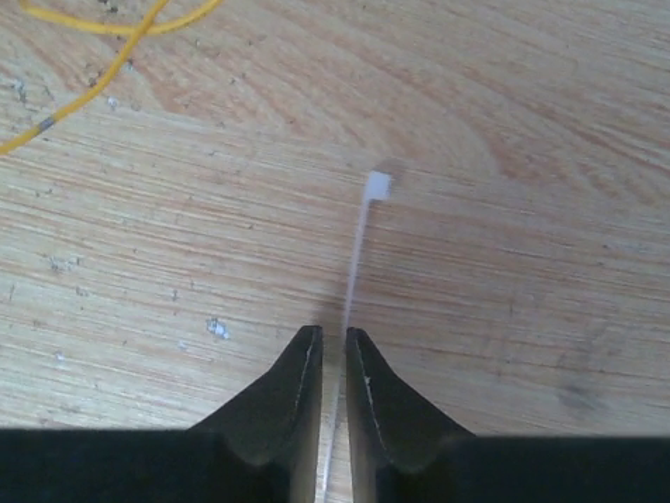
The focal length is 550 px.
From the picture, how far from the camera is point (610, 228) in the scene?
14.6 cm

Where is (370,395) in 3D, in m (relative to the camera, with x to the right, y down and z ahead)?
(0.006, 0.025, 0.095)

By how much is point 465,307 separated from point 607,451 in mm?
119

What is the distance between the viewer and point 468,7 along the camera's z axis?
141mm

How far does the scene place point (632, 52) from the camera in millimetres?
140

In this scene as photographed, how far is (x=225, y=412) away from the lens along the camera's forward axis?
0.283 ft

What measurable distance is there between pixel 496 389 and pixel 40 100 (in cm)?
14.7

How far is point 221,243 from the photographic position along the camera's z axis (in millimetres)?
152

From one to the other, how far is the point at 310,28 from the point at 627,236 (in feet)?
0.327

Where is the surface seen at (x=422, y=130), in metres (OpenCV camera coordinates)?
(0.023, -0.032, 0.146)

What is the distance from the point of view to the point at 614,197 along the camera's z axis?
0.145m

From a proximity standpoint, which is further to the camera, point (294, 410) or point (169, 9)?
point (169, 9)

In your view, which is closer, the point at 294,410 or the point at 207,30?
the point at 294,410

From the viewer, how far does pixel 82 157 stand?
151 mm

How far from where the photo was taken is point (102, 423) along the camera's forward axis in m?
0.160

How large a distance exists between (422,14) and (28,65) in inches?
4.11

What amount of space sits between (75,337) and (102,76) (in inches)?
2.83

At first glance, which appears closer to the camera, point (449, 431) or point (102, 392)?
point (449, 431)

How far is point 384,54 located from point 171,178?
0.214 feet

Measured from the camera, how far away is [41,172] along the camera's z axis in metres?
0.152

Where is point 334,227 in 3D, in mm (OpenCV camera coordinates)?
(0, -6, 150)
